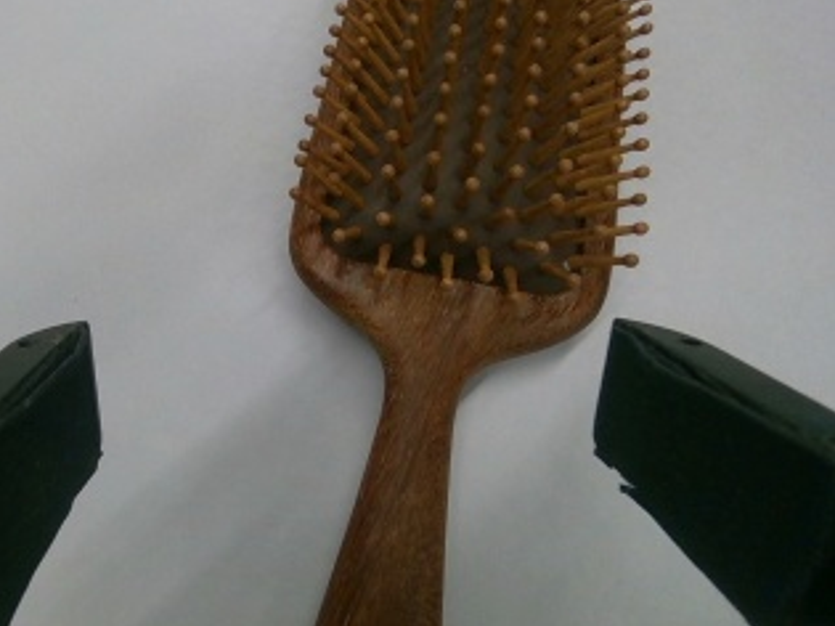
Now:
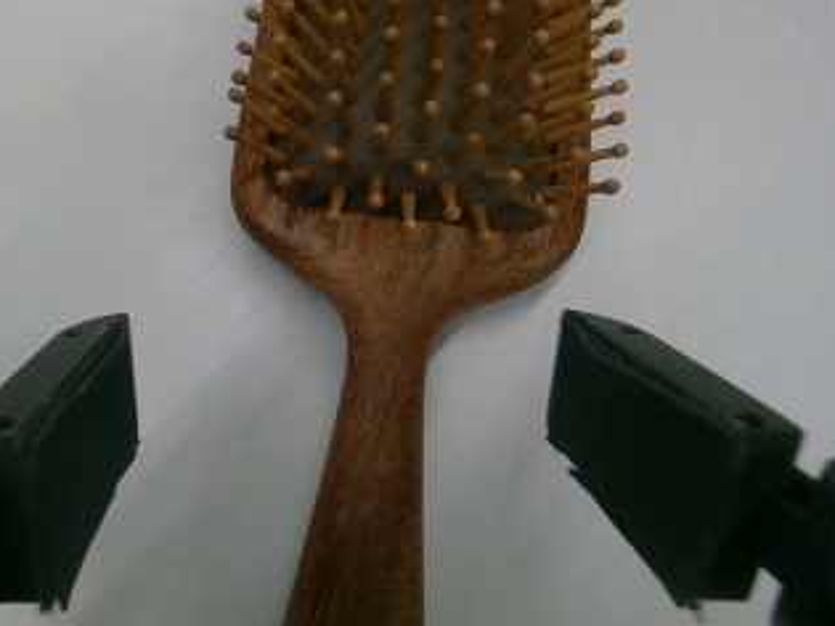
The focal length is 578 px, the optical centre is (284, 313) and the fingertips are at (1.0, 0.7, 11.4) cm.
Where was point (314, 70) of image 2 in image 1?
[370, 142]
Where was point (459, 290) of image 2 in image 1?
[489, 343]
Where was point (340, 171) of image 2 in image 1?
[388, 231]
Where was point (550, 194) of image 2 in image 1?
[576, 263]
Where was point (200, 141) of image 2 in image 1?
[262, 195]
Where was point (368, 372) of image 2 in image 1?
[402, 411]
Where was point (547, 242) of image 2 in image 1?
[571, 306]
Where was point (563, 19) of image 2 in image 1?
[595, 109]
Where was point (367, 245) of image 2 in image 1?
[407, 298]
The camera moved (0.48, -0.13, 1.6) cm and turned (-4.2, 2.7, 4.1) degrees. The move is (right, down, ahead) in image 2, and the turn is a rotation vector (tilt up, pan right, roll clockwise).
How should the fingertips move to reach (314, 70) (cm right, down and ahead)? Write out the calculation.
Match in image 1: (370, 142)
Lens distortion: small
Without the rotation = (370, 142) rotated by (4.2, -2.7, -4.1) degrees = (330, 91)
Shift in y = 91 - 70 = 21 px
Pixels from centre = 91 - 313 = -222 px
Depth = (focal length · move down - pixels from centre · move ahead) / shift = (578 · (-0.13) - (-222) · 1.6) / 21 = (-75.14 - (-355.2)) / 21 = 280.06 / 21 = 13.3 cm
Right of the camera = (x - centre x) · depth / focal length = (314 - 284) · 13.3 / 578 = 0.7 cm
Down from the camera = (y - centre y) · depth / focal length = (70 - 313) · 13.3 / 578 = -5.6 cm
Offset = (right, down, depth) - fingertips = (0.7, -5.6, 13.3) - (1.0, 0.7, 11.4) = (-0.3, -6.3, 1.9) cm
Between the fingers? no
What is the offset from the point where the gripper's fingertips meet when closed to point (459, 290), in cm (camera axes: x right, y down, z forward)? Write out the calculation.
Match in image 1: (489, 343)
Lens distortion: small
Without the rotation = (489, 343) rotated by (4.2, -2.7, -4.1) degrees = (459, 287)
Shift in y = 287 - 290 = -3 px, too small to triangulate
Depth ≈ 12.4 cm
Right of the camera = (x - centre x) · depth / focal length = (459 - 284) · 12.4 / 578 = 3.8 cm
Down from the camera = (y - centre y) · depth / focal length = (290 - 313) · 12.4 / 578 = -0.5 cm
Offset = (right, down, depth) - fingertips = (3.8, -0.5, 12.4) - (1.0, 0.7, 11.4) = (2.8, -1.2, 1.0) cm
Between the fingers? maybe
